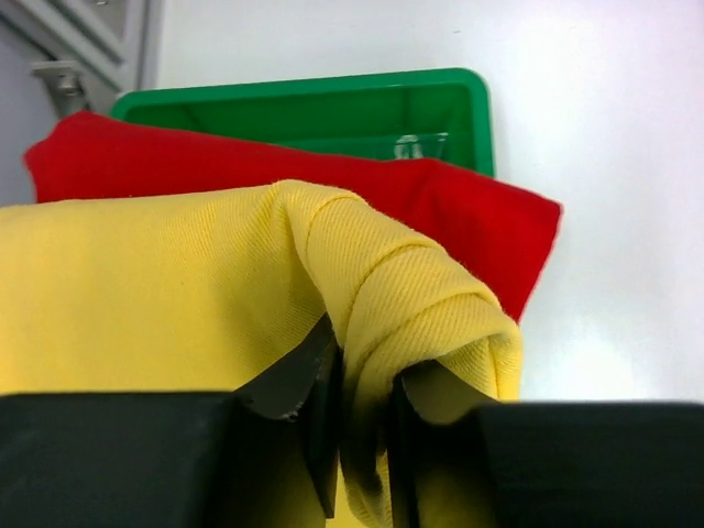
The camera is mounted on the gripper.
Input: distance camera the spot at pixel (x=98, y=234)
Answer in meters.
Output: 0.160
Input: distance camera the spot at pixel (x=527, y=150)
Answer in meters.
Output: 0.315
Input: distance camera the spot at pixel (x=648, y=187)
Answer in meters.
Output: 0.302
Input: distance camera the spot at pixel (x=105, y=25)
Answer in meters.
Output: 0.297
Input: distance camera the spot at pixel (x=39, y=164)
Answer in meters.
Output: 0.216
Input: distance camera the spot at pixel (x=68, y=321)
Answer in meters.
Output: 0.165
